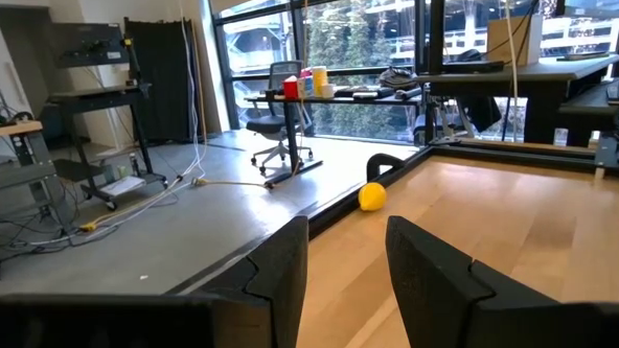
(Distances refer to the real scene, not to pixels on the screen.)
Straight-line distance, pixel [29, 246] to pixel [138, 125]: 1.25 meters.
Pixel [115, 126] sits 3.68 meters from the camera.
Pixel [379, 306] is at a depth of 0.33 meters.
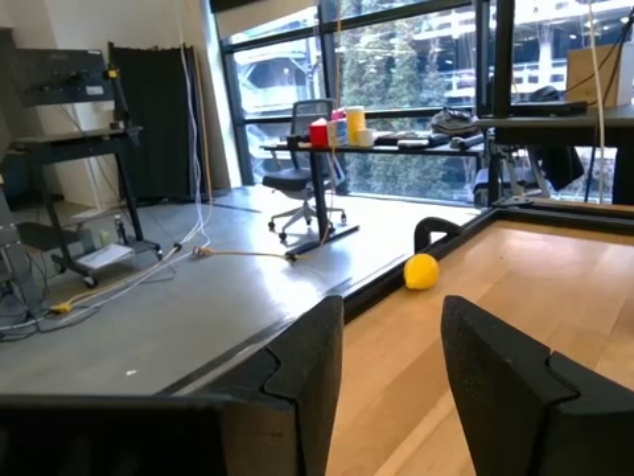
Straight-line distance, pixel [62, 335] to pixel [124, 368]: 0.53 meters.
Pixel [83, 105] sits 3.19 meters from the camera.
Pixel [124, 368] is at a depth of 1.73 meters.
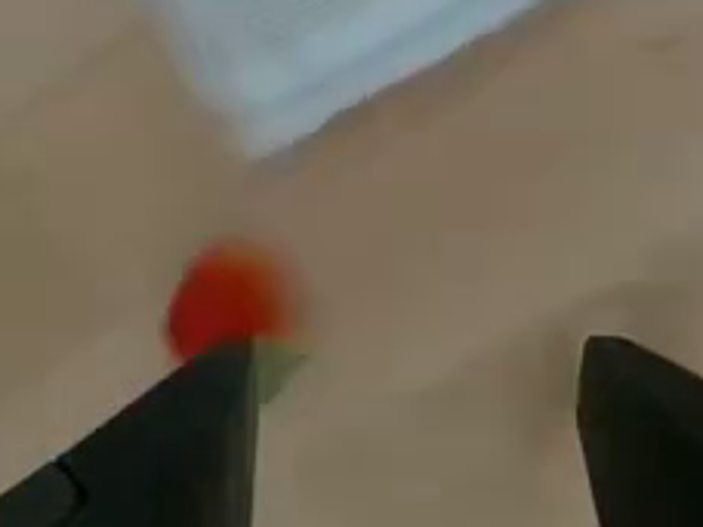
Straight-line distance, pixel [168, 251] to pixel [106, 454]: 0.14 meters.
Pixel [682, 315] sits 0.22 meters from the camera.
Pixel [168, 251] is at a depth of 0.21 meters.
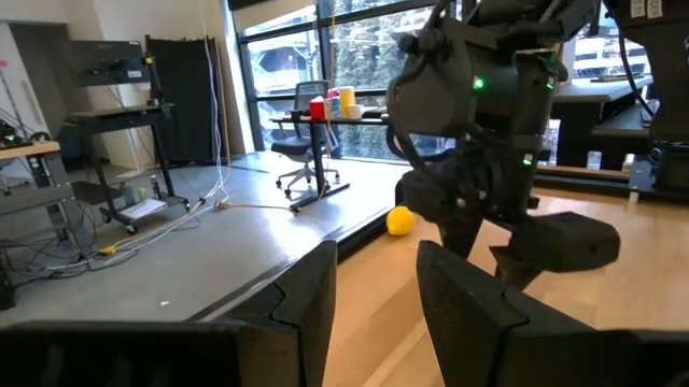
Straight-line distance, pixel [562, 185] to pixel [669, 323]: 0.38 meters.
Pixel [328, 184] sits 3.07 meters from the camera.
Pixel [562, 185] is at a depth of 0.66 meters.
